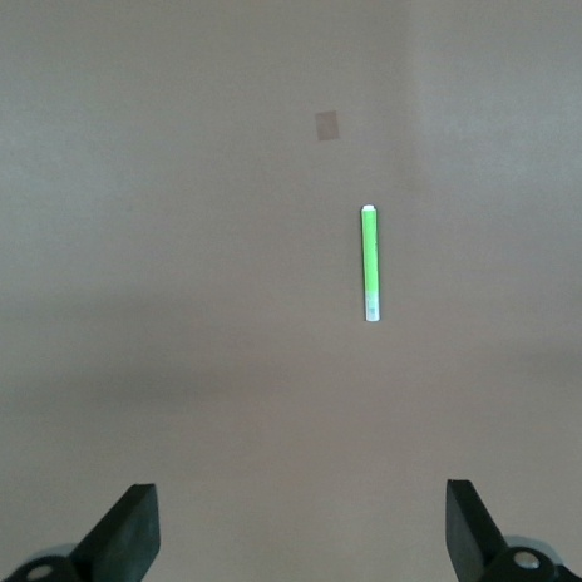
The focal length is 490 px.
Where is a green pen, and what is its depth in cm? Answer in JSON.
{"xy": [369, 212], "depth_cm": 54.3}
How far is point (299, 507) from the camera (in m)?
0.621
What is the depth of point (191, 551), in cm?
62.9
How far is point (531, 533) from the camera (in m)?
0.641
